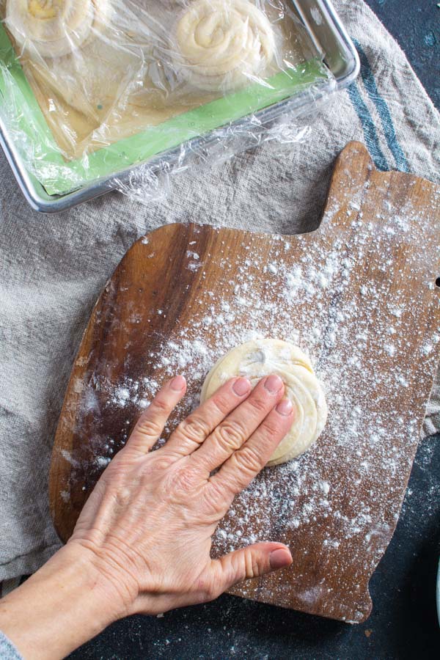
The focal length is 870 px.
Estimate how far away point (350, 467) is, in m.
0.60
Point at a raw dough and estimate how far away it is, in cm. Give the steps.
Location: (294, 384)
Opposite edges: (238, 346), (320, 433)
Size in pixels = √((320 − 238)² + (433 − 346)²) = 120 px
Real size ≈ 8.0 cm
Depth = focal length × real size ÷ size in pixels = 870 × 8.0 ÷ 120 = 58.0 cm
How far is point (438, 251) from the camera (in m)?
0.62
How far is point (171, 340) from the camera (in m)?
0.60
